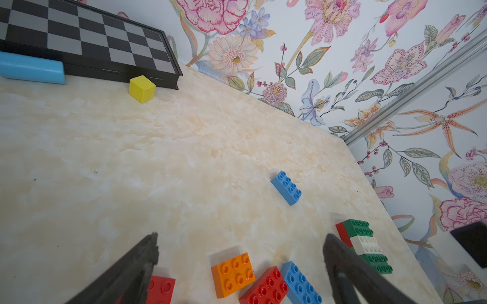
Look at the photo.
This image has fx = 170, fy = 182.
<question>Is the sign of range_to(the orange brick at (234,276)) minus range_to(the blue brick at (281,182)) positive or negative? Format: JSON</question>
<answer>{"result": "negative"}</answer>
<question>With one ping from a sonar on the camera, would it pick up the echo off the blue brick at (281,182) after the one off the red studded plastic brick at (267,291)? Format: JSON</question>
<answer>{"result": "yes"}</answer>
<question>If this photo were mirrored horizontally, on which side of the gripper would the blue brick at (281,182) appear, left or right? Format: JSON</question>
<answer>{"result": "left"}</answer>
